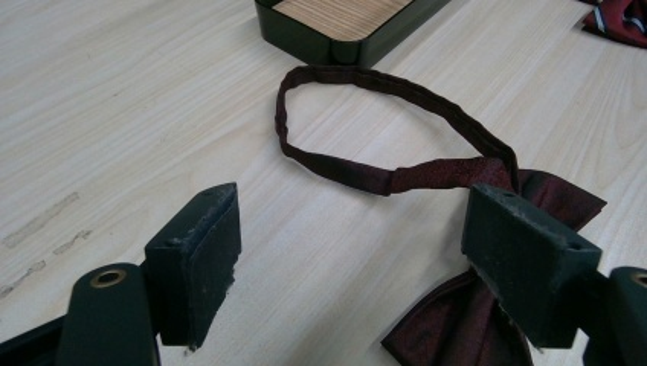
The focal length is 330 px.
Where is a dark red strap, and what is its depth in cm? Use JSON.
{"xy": [457, 331], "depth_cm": 13.4}
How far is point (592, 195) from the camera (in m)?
0.16
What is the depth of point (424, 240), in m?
0.17
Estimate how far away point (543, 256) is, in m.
0.07
